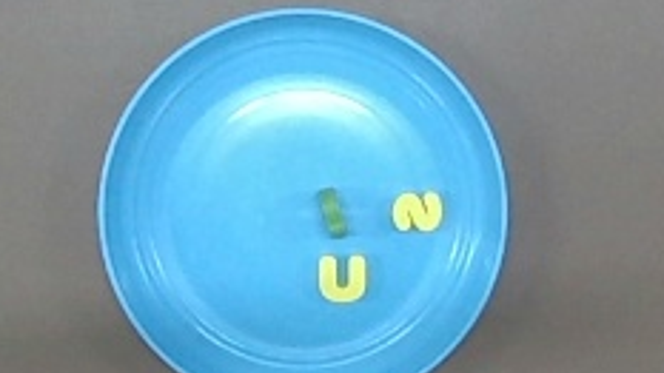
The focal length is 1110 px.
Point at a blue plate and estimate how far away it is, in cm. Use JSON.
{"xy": [303, 195], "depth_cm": 55.0}
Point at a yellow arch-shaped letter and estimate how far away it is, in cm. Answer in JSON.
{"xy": [354, 286], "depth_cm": 55.2}
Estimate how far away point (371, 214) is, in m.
0.552
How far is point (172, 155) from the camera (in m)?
0.543
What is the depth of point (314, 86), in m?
0.542
